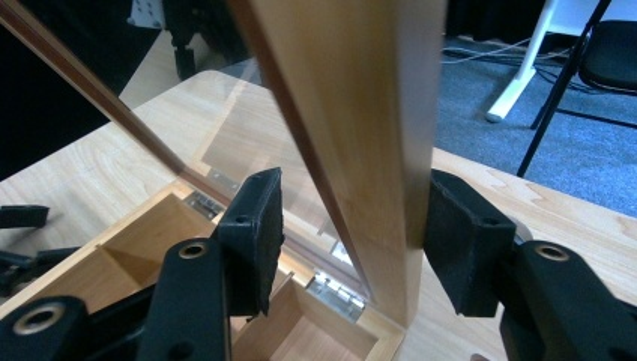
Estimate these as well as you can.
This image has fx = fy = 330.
Q1. In terms of distance to the camera, which is greater: pixel (93, 301) or pixel (534, 71)? Use a full sentence.
A1. Of pixel (93, 301) and pixel (534, 71), the more remote from the camera is pixel (534, 71).

Q2. In terms of distance to the camera, which is greater: pixel (74, 208) or pixel (579, 151)? Use a full sentence.
A2. Of pixel (74, 208) and pixel (579, 151), the more remote from the camera is pixel (579, 151).

Q3. In terms of distance to the camera, which is greater: pixel (114, 157) or pixel (365, 300)? Use a full sentence.
A3. Of pixel (114, 157) and pixel (365, 300), the more remote from the camera is pixel (114, 157).

